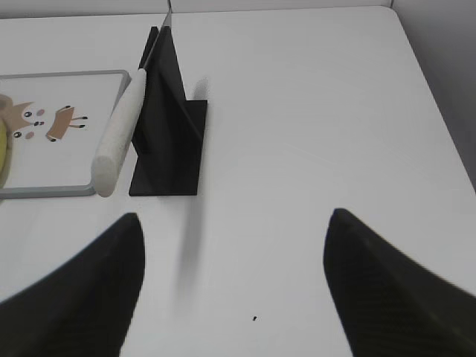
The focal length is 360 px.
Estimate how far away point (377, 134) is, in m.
0.452
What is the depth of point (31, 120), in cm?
49.3
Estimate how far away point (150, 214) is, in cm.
40.1
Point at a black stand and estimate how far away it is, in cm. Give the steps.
Location: (167, 140)
Edge pixels: (162, 195), (176, 57)
Size in pixels = sqrt((176 - 162)**2 + (195 - 57)**2) = 139 px
Real size ~ 16.7 cm
Depth = focal length * real size / size in pixels = 360 * 16.7 / 139 = 43.3 cm
